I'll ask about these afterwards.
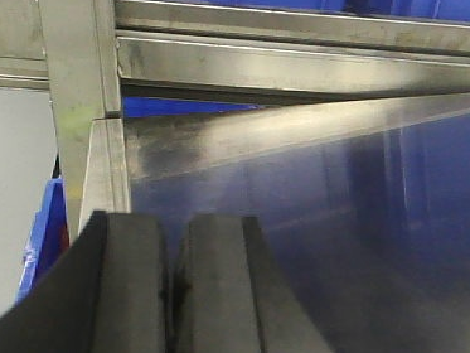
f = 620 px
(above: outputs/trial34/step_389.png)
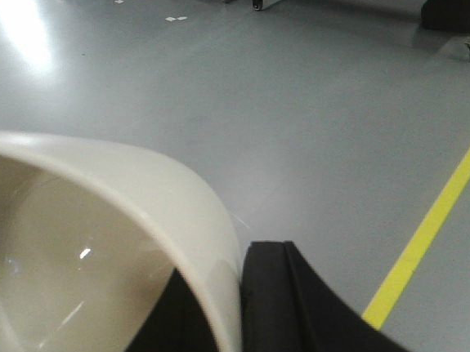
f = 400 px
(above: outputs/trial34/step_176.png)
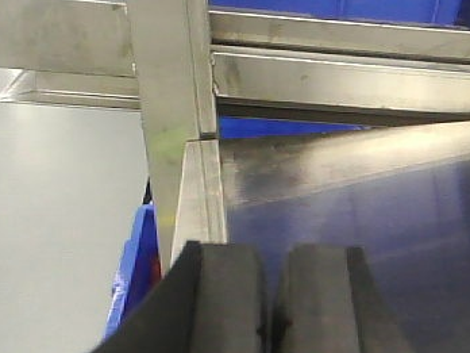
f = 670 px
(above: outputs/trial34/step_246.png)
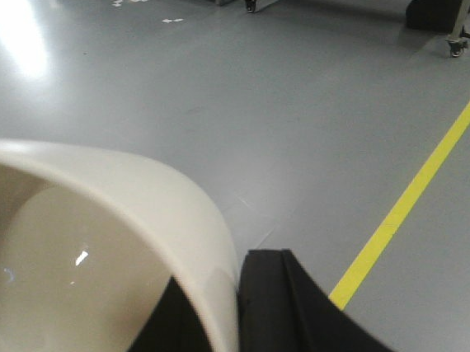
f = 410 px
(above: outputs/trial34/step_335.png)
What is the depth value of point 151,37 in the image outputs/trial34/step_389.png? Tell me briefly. 54.0 cm, roughly.
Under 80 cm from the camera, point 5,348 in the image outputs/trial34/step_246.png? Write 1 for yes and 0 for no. 0
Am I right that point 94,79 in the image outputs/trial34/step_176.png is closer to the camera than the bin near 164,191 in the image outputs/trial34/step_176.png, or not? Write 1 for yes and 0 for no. 0
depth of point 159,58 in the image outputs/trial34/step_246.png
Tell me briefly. About 53.5 cm.
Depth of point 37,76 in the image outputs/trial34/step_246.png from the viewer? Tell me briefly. About 61.4 cm from the camera.
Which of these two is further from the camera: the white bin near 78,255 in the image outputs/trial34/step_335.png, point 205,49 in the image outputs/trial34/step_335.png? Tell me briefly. My answer is point 205,49 in the image outputs/trial34/step_335.png.
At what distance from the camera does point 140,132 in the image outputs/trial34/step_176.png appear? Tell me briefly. It's roughly 177.7 cm from the lens.
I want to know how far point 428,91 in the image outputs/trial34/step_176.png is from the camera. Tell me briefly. Point 428,91 in the image outputs/trial34/step_176.png sits about 188.6 cm away.
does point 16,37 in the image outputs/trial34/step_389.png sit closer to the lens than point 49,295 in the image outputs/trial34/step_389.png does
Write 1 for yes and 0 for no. 0
